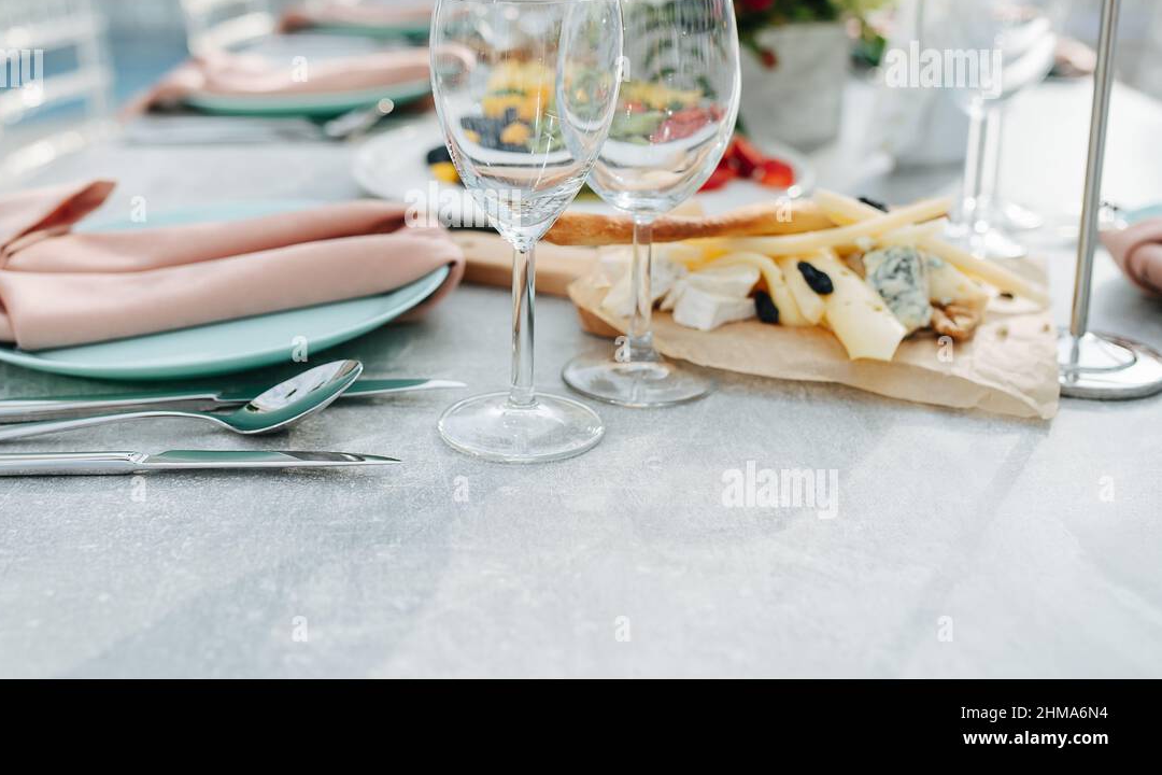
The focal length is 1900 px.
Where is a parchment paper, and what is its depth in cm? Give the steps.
Position in the image: (913, 370)
Edge pixels: (582, 320), (1056, 375)
Span in the image = sqrt((1056 - 582)**2 + (375 - 320)**2) = 477 px
Actual span ~ 19.4 cm
Distance from the camera = focal length * actual span / span in the image = 1900 * 19.4 / 477 = 77.3 cm
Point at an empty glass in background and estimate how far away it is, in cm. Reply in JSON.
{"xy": [522, 168], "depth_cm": 69.4}
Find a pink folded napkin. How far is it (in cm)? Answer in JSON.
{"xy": [144, 271], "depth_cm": 86.4}
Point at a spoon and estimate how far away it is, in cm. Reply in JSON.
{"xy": [242, 420], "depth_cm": 73.6}
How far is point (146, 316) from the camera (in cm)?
81.4
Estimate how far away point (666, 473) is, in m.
0.708
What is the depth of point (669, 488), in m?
0.696
